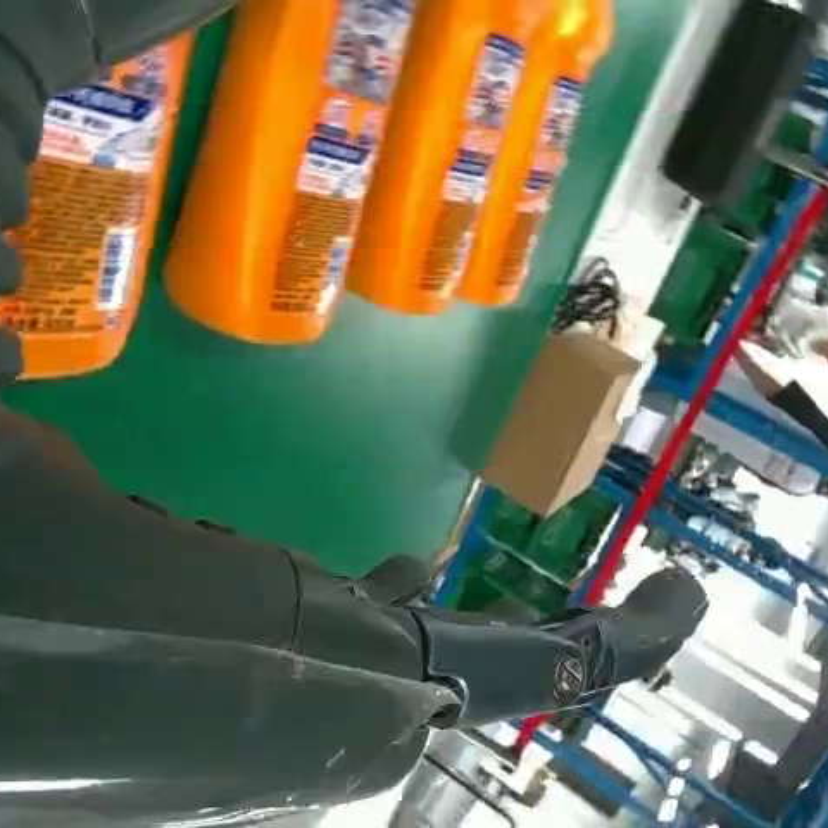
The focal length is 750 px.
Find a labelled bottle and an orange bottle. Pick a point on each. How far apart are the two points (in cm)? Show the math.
Labelled bottle: pixel (314, 50), depth ≈ 32.9 cm
Orange bottle: pixel (97, 173), depth ≈ 25.2 cm
Offset across the image ≈ 9.5 cm
Depth offset = 32.9 - 25.2 = 7.7 cm
Straight-line distance = sqrt(offset across the image^2 + depth offset^2) = sqrt(9.5^2 + 7.7^2) = 12.2 cm
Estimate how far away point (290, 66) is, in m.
0.33
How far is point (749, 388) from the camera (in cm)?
293.4
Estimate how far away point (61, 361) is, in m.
0.27
